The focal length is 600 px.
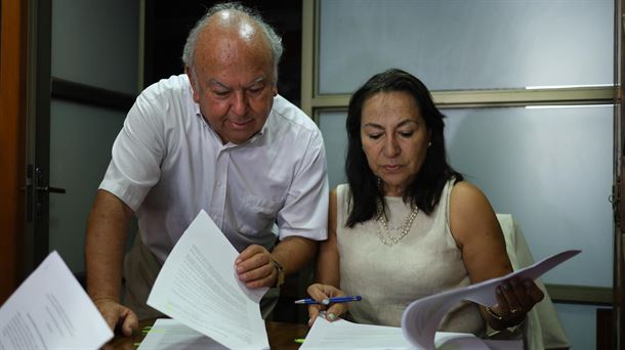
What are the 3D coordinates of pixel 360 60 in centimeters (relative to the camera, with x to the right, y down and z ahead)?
(23, -55, 289)

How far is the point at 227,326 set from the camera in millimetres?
958

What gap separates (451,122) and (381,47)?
49cm

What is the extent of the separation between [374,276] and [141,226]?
2.32 feet

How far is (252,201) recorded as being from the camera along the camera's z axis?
163cm

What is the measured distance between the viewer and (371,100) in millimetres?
1456

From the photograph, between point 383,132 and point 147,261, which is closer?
point 383,132

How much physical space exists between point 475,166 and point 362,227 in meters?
1.40

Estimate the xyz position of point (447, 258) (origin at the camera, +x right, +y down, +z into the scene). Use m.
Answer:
(0.31, 0.20, 1.40)

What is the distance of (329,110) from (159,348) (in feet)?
6.77

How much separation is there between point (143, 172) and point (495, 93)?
176 centimetres

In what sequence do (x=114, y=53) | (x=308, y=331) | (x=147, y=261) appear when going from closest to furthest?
(x=308, y=331) → (x=147, y=261) → (x=114, y=53)

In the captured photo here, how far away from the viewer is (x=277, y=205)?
164 cm

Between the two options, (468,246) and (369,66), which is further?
(369,66)

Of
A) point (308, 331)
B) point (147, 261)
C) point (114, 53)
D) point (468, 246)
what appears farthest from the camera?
point (114, 53)

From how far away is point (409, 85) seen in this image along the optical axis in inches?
56.9

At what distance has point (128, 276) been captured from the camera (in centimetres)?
185

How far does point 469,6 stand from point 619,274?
1353 mm

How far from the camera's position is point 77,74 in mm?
3066

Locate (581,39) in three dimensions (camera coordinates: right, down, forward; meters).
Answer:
(1.15, -0.58, 2.57)

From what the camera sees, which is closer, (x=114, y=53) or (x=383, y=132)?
(x=383, y=132)

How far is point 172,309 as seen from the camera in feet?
2.86

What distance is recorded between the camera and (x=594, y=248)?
2562 millimetres
